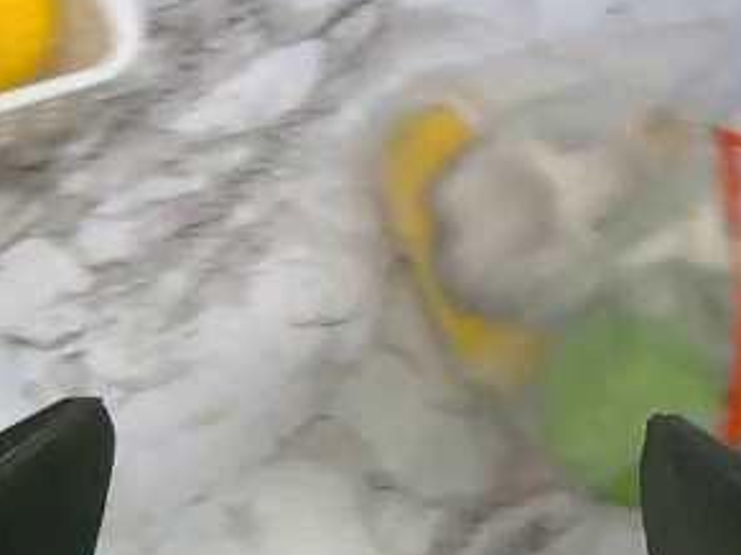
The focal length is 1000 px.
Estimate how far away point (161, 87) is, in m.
0.400
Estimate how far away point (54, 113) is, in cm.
34.7
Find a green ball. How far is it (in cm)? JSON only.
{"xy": [620, 367], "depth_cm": 34.0}
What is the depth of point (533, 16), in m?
0.482
